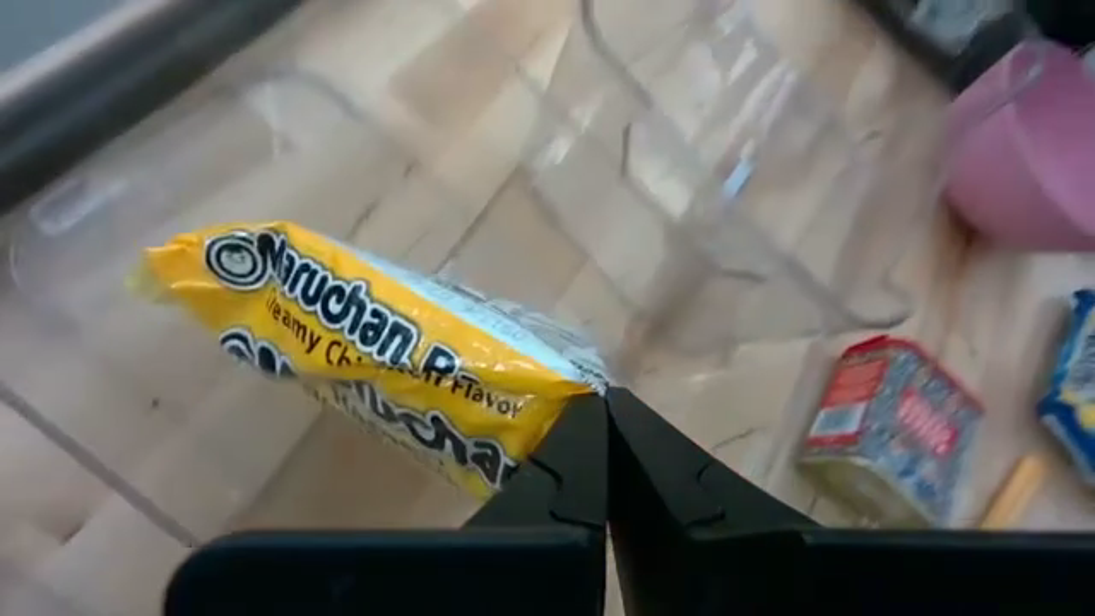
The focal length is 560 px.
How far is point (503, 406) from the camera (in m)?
0.105
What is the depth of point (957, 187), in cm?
37.9
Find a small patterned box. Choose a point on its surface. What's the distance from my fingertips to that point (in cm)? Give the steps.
Where the fingertips would meet: at (603, 410), depth ≈ 11.0 cm
Small patterned box: at (887, 445), depth ≈ 26.2 cm
Forward = object depth - fingertip depth = 26.2 - 11.0 = 15.2 cm
Right of the fingertips ≈ 14.9 cm
Down from the fingertips ≈ 4.4 cm
Straight-line distance = √(forward² + right² + down²) = √(15.2² + 14.9² + 4.4²) = 21.7 cm
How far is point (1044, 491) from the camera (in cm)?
36.0
